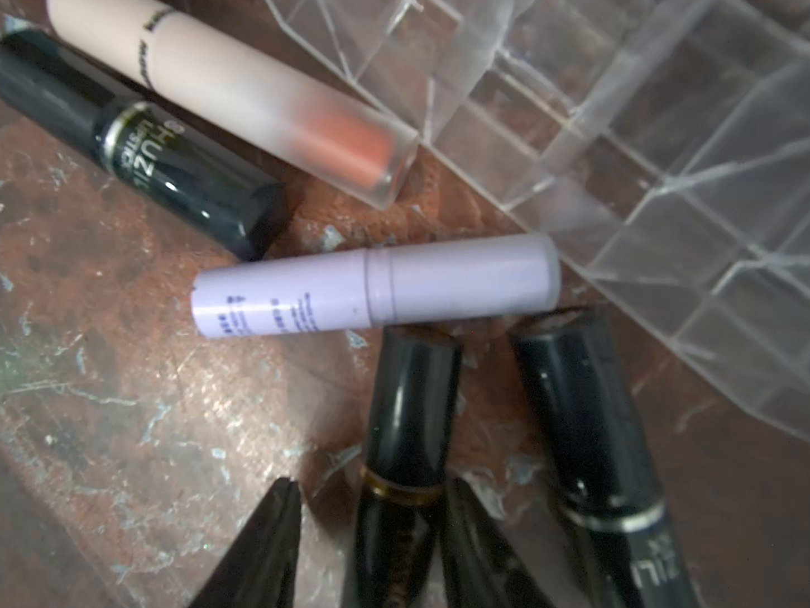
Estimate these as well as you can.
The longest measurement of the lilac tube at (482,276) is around 3.2 inches.
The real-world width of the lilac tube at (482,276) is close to 0.6 inches.
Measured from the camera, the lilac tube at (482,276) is 3.2 inches away.
